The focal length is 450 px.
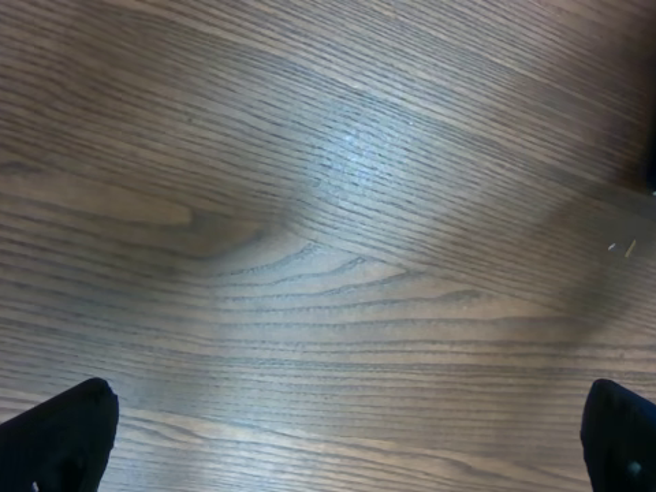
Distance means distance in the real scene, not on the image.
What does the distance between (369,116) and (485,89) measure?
74 mm

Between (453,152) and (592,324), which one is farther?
(592,324)

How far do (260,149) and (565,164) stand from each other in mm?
196

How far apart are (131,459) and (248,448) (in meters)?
0.07

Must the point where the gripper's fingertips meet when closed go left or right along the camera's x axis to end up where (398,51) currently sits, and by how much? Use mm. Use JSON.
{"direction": "right", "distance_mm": 37}

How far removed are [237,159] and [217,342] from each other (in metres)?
0.11

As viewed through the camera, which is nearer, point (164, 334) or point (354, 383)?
point (164, 334)

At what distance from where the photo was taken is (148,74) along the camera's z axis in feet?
0.73

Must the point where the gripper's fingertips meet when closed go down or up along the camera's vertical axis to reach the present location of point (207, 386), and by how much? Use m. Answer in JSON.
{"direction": "down", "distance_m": 0.050}

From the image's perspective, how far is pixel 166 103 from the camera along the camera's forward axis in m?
0.23

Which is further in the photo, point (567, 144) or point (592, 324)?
point (592, 324)

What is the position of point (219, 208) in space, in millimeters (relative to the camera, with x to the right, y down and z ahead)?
(-59, -21, 245)

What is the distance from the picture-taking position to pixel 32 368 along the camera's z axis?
0.800 ft

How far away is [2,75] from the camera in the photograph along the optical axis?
0.21 metres

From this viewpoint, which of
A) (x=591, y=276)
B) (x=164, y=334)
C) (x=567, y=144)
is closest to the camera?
(x=164, y=334)

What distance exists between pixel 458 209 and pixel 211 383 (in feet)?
0.61

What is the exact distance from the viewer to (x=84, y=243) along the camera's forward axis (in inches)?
9.25

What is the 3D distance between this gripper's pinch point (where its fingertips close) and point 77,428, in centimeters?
4.9

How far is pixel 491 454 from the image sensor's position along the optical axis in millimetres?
328

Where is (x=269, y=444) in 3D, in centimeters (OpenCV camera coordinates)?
(-3.7, 12.8, 28.6)

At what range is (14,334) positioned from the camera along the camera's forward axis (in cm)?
23.8

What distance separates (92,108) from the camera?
8.72 inches

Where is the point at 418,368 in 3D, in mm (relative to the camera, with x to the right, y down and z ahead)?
(61, 82, 296)

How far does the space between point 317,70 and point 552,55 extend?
0.15 m

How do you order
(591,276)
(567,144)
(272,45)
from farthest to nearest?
(591,276) → (567,144) → (272,45)

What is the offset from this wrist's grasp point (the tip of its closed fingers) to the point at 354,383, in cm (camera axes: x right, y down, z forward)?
(1.5, 5.5, 19.3)

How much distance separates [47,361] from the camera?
245 millimetres
